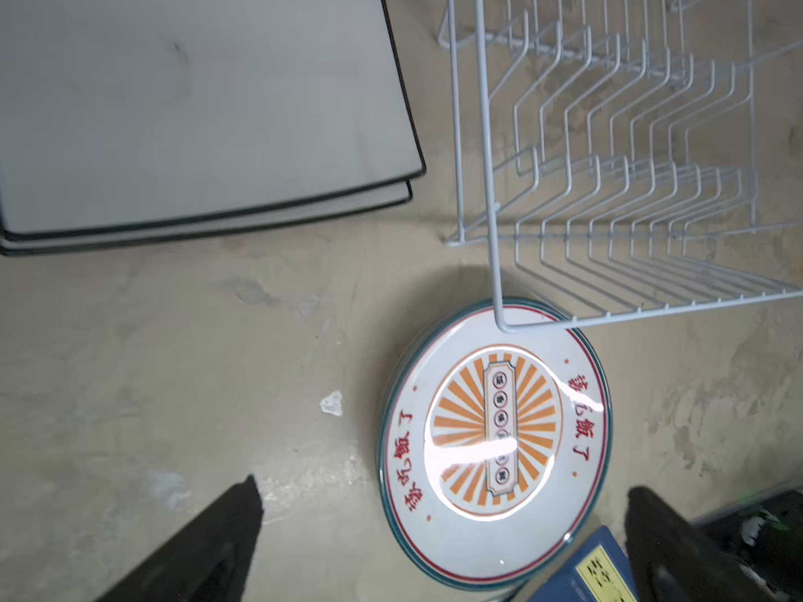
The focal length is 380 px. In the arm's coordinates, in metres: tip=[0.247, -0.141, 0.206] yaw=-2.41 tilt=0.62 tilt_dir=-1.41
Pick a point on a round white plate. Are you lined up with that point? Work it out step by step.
Round white plate: at (497, 404)
Where the gripper would land if it went straight down: (339, 381)
Offset right in the picture ~ 0.122 m
Offset up in the picture ~ -0.022 m
Picture right, in the arm's axes = (cos(yaw), sin(yaw)) = (cos(-2.41), sin(-2.41)) = (-0.744, -0.668)
Picture up, in the arm's axes = (-sin(yaw), cos(yaw)) = (0.668, -0.744)
Move = offset right * picture right + offset up * picture up = 0.122 * (-0.744, -0.668) + (-0.022) * (0.668, -0.744) = (-0.105, -0.065) m
Target = tip + move = (0.247, -0.141) + (-0.105, -0.065) = (0.142, -0.206) m
Distance to move = sqrt((-0.105)**2 + (-0.065)**2) = 0.123 m
Lined up (within 0.02 m)? 0.123 >= 0.02, so no
